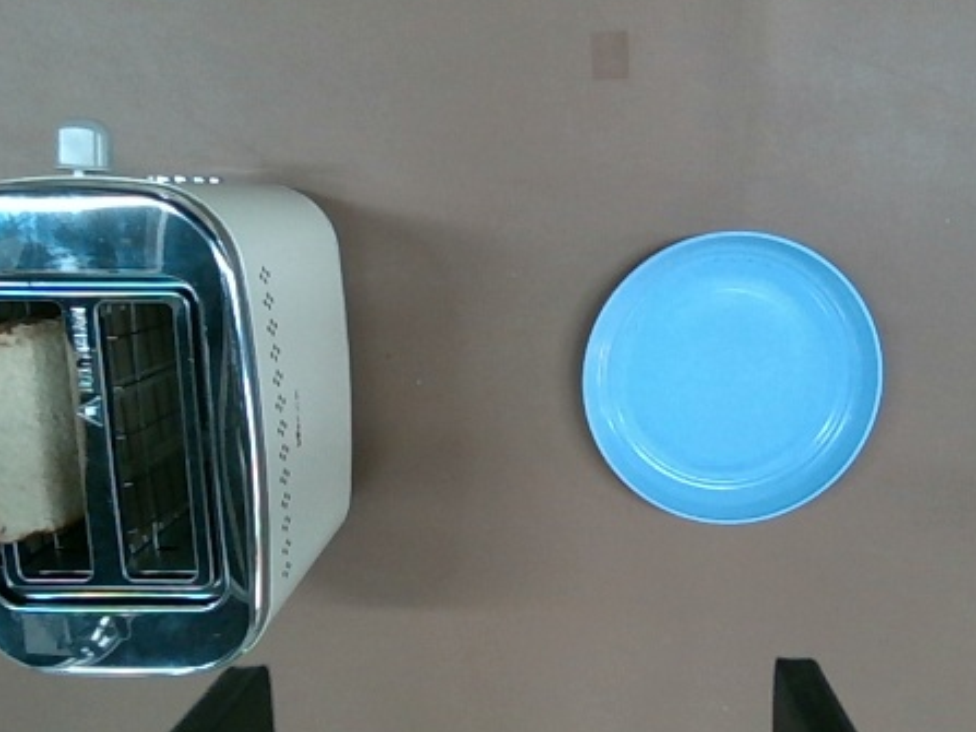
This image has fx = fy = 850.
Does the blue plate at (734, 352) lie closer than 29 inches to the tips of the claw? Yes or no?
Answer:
Yes
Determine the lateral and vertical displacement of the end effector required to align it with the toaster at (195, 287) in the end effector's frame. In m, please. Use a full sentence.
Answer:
The sideways and vertical offset from the gripper's axis to the toaster at (195, 287) is 0.168 metres to the left and 0.076 metres up.
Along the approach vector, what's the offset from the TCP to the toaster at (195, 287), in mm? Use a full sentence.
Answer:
Counting only the direction the gripper points, the toaster at (195, 287) is ahead of the jaw tips by 230 millimetres.
